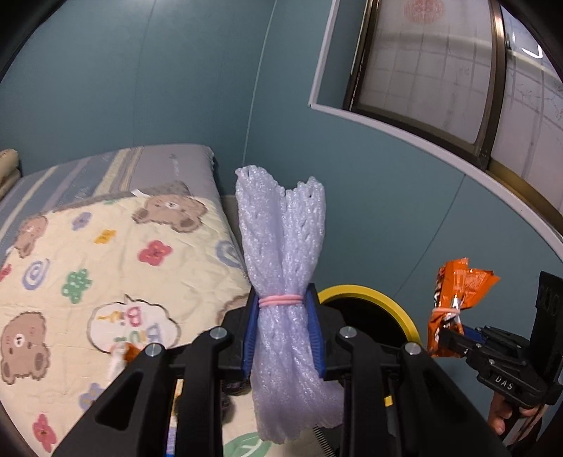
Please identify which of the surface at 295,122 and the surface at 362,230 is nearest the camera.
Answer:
the surface at 362,230
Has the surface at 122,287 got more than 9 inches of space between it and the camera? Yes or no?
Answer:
yes
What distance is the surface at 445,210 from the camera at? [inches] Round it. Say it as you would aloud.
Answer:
fifteen inches
